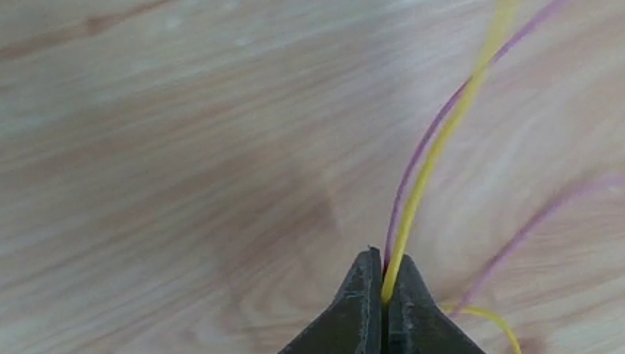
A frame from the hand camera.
The distance between the camera and point (551,226) comes out to 186 millimeters.
Looking through the camera, point (162,73) is about 145 millimeters away.
Of the pair point (551,76) and point (116,22), the one farther out is point (551,76).
Point (116,22) and point (162,73) sit about 14 millimeters from each other.
In this image, the depth of point (162,237) is roughly 160 millimeters.
Seen from the camera, point (235,256) lies at a depth of 166 millimeters.
